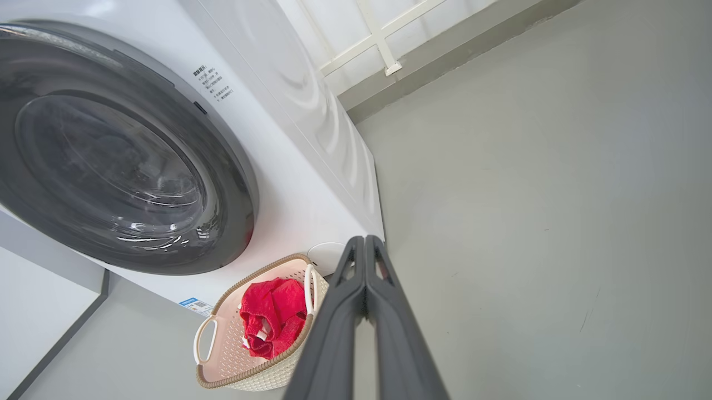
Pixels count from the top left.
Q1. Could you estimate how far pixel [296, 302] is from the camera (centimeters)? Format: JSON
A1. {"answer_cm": 62.0}

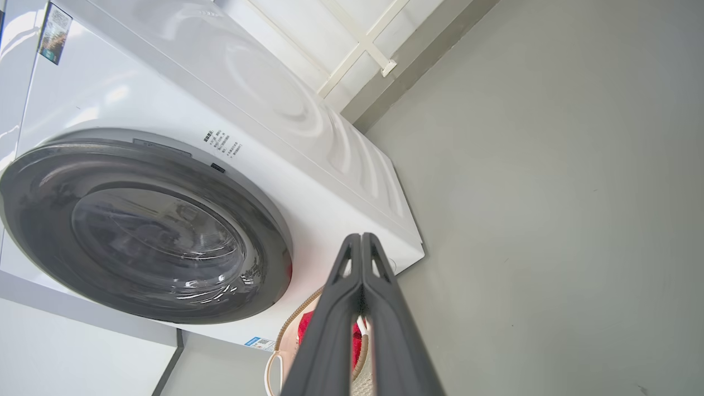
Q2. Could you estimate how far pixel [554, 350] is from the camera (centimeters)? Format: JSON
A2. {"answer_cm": 39.4}

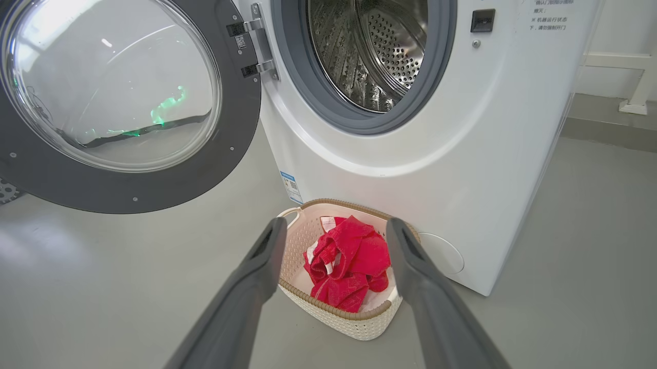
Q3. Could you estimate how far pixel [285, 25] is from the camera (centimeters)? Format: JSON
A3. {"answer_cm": 50.1}

